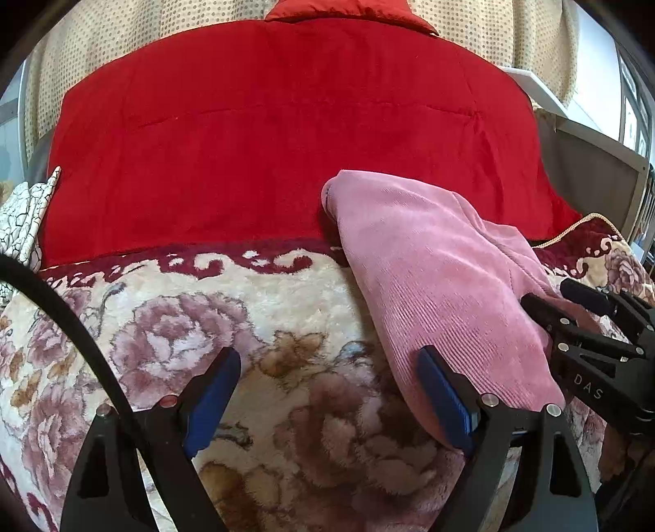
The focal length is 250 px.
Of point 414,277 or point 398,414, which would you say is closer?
point 398,414

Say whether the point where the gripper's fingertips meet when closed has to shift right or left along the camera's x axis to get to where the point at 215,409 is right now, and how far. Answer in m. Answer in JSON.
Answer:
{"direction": "left", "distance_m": 0.043}

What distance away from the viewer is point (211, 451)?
11.5cm

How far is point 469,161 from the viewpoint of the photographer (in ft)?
1.333

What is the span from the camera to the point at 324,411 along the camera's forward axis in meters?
0.144

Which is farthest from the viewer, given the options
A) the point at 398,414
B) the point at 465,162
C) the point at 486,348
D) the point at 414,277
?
the point at 465,162

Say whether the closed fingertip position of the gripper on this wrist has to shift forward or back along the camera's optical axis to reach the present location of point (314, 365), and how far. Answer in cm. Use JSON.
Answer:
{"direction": "forward", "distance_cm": 4.2}

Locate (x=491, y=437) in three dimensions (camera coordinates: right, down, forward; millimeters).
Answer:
(50, 48, 53)

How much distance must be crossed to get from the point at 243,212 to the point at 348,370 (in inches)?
11.96

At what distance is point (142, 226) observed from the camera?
13.32 inches

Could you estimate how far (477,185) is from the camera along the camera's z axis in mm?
409

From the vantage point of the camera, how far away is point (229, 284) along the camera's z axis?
235 mm

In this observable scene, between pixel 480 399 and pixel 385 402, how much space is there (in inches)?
3.34

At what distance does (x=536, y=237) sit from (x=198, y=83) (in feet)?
2.659

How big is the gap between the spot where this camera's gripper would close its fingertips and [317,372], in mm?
48

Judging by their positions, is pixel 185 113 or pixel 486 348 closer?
pixel 486 348

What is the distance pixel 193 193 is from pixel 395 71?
465mm

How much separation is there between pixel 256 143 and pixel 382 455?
1.464 feet

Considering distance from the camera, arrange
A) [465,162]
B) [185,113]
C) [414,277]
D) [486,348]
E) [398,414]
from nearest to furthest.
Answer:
[486,348]
[398,414]
[414,277]
[185,113]
[465,162]

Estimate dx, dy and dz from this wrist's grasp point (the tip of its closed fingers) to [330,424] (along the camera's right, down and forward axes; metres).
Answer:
(0.003, 0.053, 0.006)

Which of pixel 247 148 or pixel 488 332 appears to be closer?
pixel 488 332

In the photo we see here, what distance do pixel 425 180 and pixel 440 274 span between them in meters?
0.321

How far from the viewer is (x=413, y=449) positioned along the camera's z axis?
11.8cm

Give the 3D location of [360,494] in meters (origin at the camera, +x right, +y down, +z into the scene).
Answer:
(0.018, 0.116, 0.099)

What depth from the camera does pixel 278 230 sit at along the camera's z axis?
382 millimetres

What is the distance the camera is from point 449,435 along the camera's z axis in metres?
0.071

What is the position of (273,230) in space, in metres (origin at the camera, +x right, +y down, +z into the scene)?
(-0.083, -0.078, 0.380)
